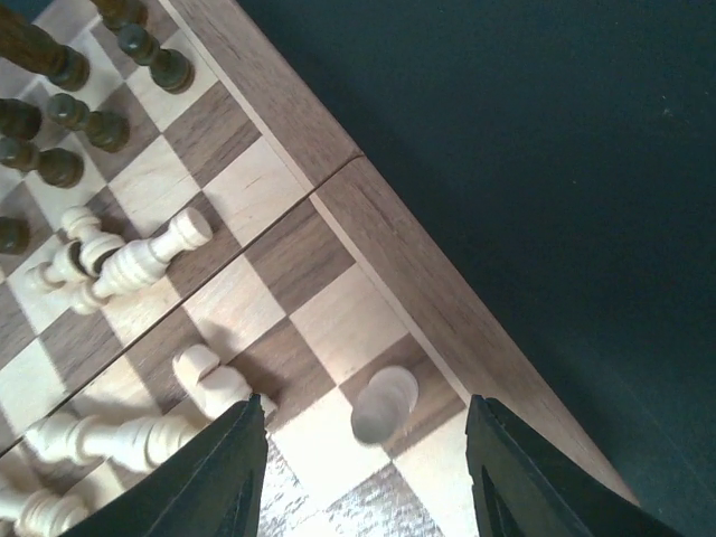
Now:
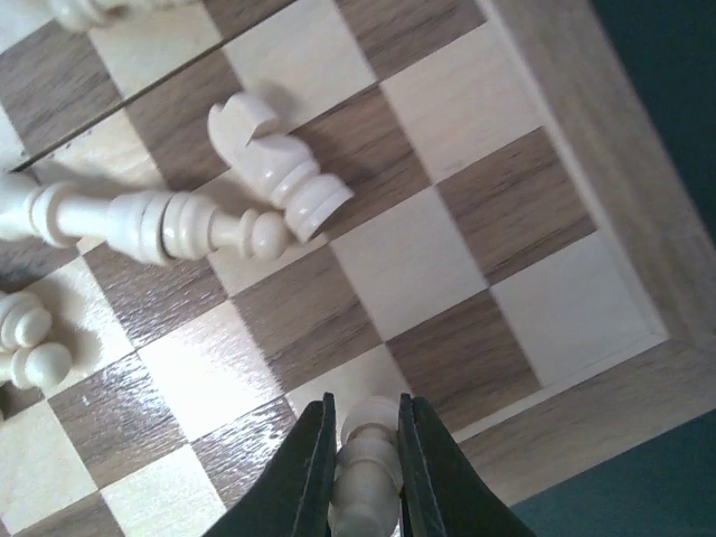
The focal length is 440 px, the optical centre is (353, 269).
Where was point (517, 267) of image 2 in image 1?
[409, 443]
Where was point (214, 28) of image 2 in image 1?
[175, 292]
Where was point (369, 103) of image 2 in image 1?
[284, 331]
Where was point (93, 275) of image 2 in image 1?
[115, 474]
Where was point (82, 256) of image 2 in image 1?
[106, 461]
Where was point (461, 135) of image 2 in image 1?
[351, 347]
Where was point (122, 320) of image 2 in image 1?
hidden
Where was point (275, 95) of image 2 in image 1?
[220, 333]
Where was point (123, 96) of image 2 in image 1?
[123, 345]
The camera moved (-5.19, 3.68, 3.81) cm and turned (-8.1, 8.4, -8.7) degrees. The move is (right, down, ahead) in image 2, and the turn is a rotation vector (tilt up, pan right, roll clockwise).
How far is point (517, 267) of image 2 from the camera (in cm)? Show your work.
In image 1: (409, 443)
Lens distortion: small
With the camera's turn undone = (409, 443) rotated by (8.1, -8.4, 8.7) degrees = (322, 375)
Parallax in x = 322 − 517 = -195 px
Pixels from centre = 322 − 353 = -31 px
Depth = (focal length × move right − pixels from centre × move ahead) / parallax = (440 × (-5.19) − (-31) × 3.81) / (-195) = (-2283.6 − (-118.11)) / (-195) = -2165.49 / (-195) = 11.1 cm
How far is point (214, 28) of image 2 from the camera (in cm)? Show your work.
In image 1: (175, 292)
Lens distortion: small
With the camera's turn undone = (175, 292) rotated by (8.1, -8.4, 8.7) degrees = (96, 194)
Parallax in y = 194 − 28 = 166 px
Pixels from centre = 194 − 269 = -75 px
Depth = (focal length × move down − pixels from centre × move ahead) / parallax = (440 × 3.68 − (-75) × 3.81) / 166 = (1619.2 − (-285.75)) / 166 = 1904.95 / 166 = 11.5 cm
